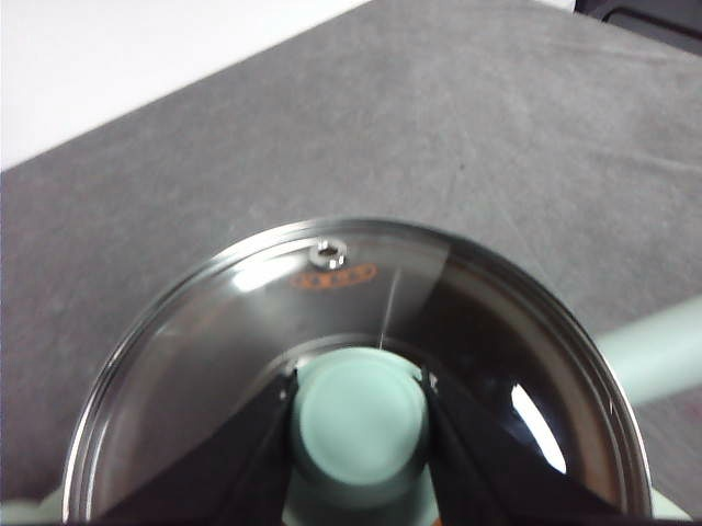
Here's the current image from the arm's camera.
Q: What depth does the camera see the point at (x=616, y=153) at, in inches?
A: It's 18 inches away.
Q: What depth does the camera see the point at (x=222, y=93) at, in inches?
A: It's 20 inches away.
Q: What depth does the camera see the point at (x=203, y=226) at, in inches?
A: It's 16 inches away.
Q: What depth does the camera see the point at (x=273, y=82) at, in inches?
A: It's 21 inches away.
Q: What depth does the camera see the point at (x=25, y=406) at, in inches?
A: It's 12 inches away.
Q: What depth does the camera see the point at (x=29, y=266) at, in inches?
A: It's 14 inches away.
